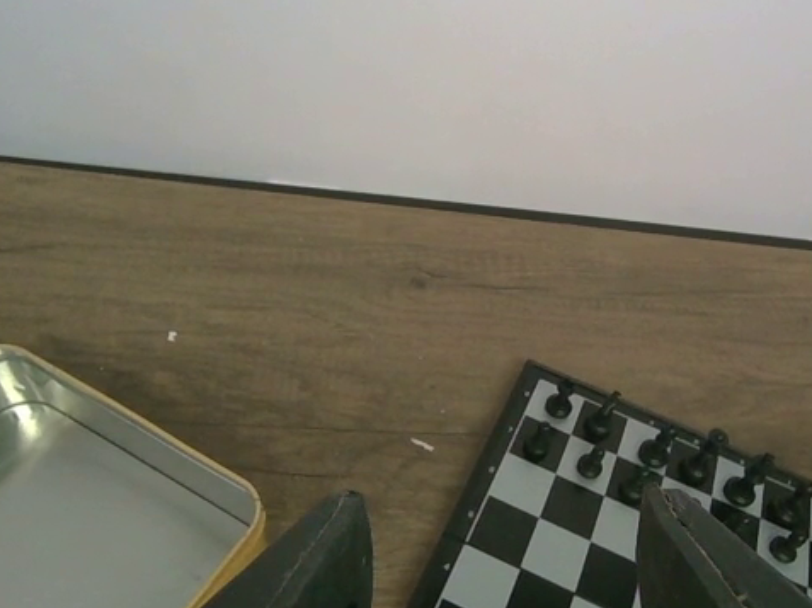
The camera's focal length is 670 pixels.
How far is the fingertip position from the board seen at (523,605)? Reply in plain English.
About 282 mm.
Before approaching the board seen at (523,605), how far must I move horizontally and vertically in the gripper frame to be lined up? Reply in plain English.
Go 10 mm right and 223 mm down.
